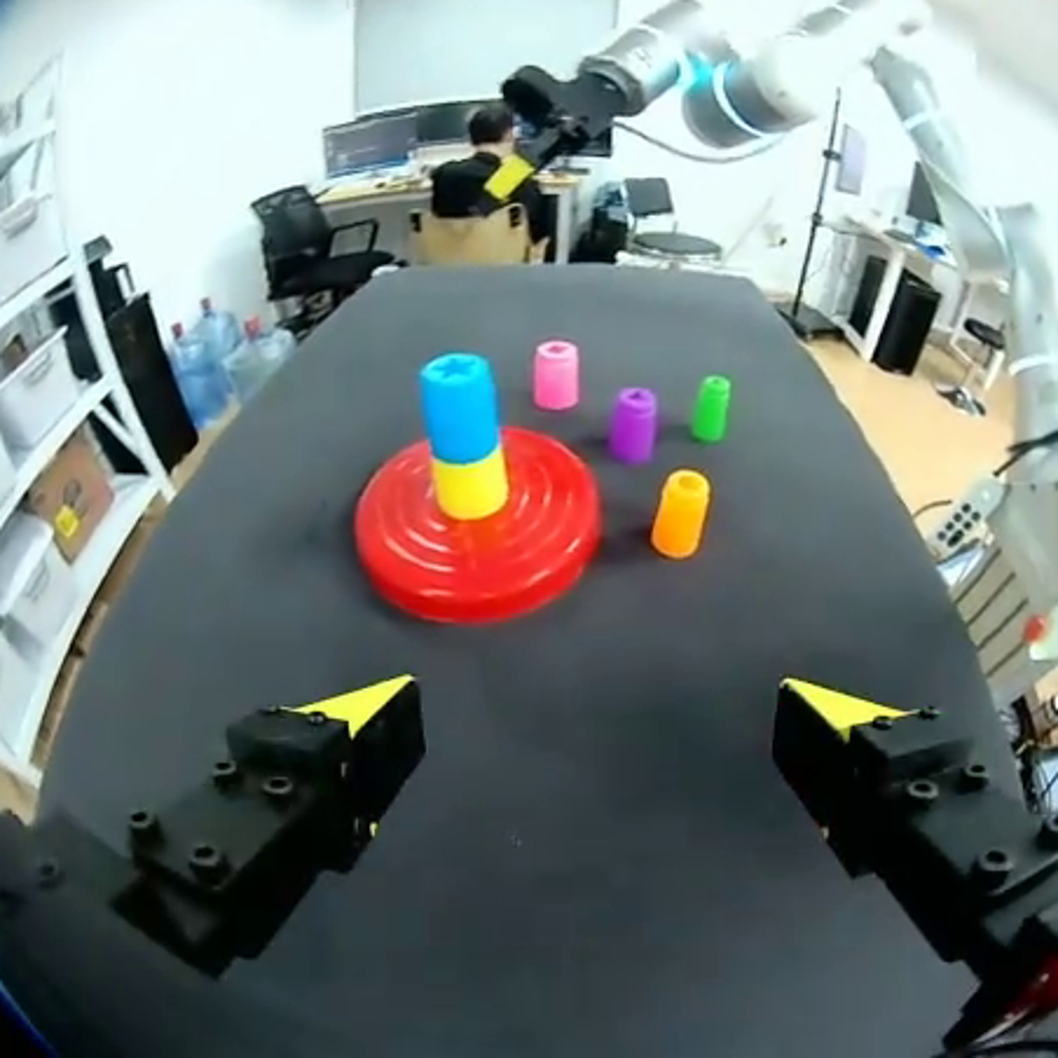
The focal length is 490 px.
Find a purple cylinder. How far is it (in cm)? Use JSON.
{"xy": [633, 420], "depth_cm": 37.9}
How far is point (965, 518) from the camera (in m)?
0.446
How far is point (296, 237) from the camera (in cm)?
178.6
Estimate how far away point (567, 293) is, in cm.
68.0
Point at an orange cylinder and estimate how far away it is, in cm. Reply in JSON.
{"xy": [684, 490], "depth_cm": 30.1}
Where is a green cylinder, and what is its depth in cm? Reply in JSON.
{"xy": [710, 413], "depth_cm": 41.4}
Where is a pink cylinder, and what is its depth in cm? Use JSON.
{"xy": [555, 366], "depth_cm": 43.2}
